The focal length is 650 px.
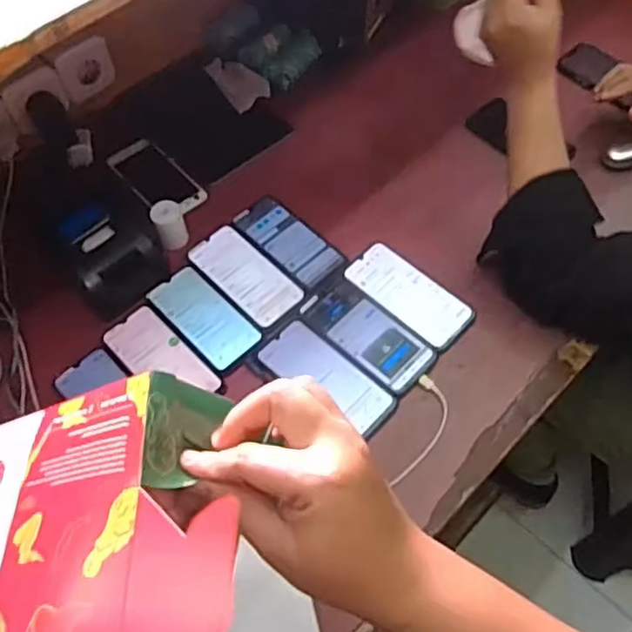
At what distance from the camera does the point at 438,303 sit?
816mm

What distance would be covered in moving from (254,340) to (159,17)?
50.5 centimetres

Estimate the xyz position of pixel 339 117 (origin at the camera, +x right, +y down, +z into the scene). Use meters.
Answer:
(0.035, -0.290, 0.953)

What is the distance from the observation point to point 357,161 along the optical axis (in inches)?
36.87

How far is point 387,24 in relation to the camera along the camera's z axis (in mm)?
1084

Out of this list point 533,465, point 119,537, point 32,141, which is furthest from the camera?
point 533,465

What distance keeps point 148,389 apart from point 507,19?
1.863 feet

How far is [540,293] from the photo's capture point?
0.799 metres

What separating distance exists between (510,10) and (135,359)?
1.872 feet

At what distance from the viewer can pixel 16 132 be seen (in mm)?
870

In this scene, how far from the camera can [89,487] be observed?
1.054 feet

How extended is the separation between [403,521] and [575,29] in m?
1.037

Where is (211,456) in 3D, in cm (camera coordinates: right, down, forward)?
(-5.3, 7.1, 33.0)

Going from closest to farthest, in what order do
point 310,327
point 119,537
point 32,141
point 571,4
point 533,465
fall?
point 119,537, point 310,327, point 32,141, point 571,4, point 533,465

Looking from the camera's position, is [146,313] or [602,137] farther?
[602,137]

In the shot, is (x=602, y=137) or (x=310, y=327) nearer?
(x=310, y=327)

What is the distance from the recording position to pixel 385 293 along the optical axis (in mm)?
830

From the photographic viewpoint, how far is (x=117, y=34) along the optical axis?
35.94 inches

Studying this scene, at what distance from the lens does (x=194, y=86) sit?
3.362ft

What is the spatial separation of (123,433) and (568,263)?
60.7 cm

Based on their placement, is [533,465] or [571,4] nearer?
[571,4]

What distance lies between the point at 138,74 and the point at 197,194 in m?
0.213

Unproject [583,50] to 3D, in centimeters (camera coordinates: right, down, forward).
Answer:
(42.4, -42.0, 103.1)
